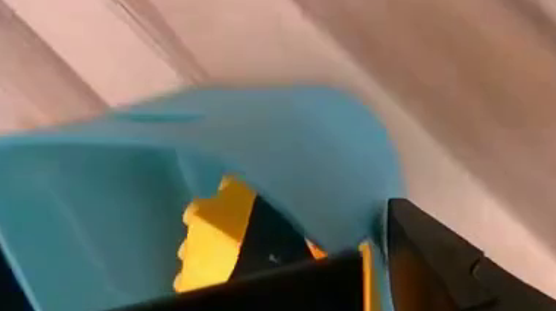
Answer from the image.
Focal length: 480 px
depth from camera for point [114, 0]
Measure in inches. Depth: 6.5 in.
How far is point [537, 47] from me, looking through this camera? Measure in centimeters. That's 10.0 cm.
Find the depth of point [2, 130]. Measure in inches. Point [2, 130] sits about 9.6 in away.
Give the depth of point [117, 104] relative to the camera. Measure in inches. Around 7.5 in.
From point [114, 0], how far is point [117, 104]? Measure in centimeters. ~4.1 cm
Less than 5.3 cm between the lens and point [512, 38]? no
